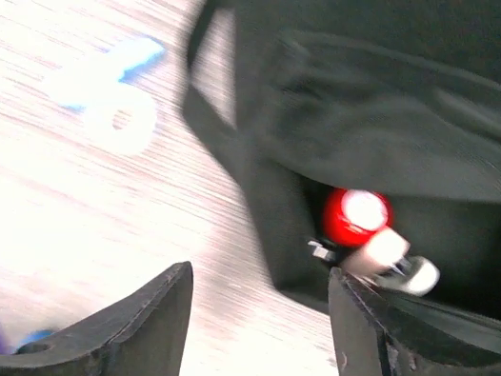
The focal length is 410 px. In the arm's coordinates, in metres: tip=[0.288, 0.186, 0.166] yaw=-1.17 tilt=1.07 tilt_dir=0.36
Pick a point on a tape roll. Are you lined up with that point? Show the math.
Tape roll: pixel (125, 140)
Where the gripper would land if it went straight down: (246, 291)
Offset right in the picture ≈ -0.092 m
Offset up in the picture ≈ 0.112 m
Picture right, in the arm's axes = (cos(yaw), sin(yaw)) = (cos(-1.17), sin(-1.17)) = (0.390, -0.921)
Picture up, in the arm's axes = (-sin(yaw), cos(yaw)) = (0.921, 0.390)
Move = offset right · picture right + offset up · picture up = -0.092 · (0.390, -0.921) + 0.112 · (0.921, 0.390) = (0.067, 0.128) m
Target = tip + move = (0.288, 0.186) + (0.067, 0.128) = (0.355, 0.314) m
Length of the move = √(0.067² + 0.128²) = 0.144 m
Lined up (within 0.02 m)? 0.144 ≥ 0.02, so no
